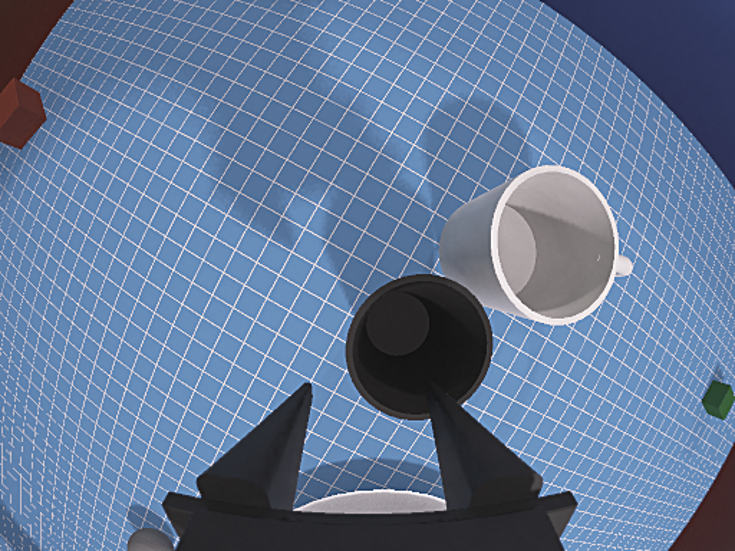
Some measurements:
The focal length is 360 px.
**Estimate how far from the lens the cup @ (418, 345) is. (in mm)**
226

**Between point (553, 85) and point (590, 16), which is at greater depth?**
point (590, 16)

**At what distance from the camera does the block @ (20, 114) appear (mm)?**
176

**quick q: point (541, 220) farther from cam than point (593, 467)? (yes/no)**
no

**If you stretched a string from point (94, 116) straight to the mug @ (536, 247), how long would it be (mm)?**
353

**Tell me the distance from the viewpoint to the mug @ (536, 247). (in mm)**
229

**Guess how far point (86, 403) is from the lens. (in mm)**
216

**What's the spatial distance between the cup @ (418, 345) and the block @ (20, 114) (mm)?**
368

